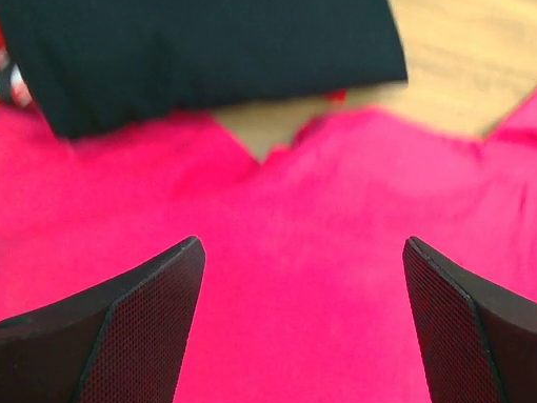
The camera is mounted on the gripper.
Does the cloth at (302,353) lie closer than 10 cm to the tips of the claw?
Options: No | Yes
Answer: No
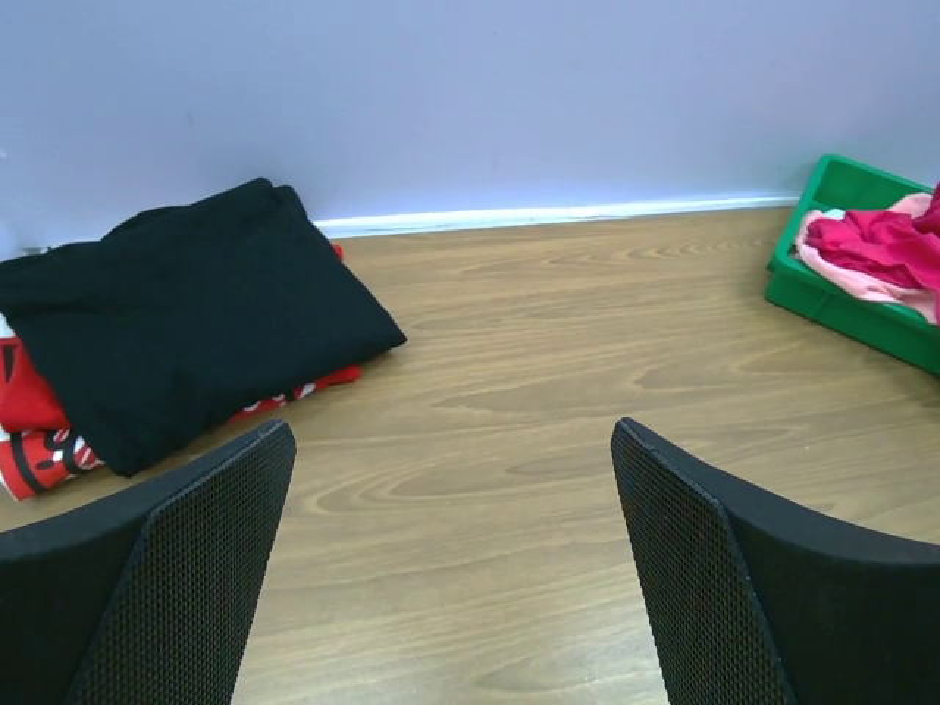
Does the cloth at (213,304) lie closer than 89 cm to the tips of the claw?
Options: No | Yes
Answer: Yes
